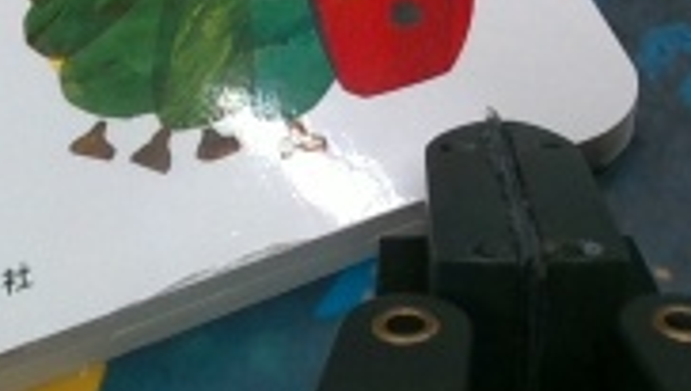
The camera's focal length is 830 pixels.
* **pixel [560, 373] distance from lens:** 72mm
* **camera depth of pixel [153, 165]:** 103mm
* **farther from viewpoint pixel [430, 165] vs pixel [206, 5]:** pixel [206, 5]
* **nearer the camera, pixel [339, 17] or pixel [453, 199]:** pixel [453, 199]
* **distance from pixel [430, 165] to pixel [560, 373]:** 26mm
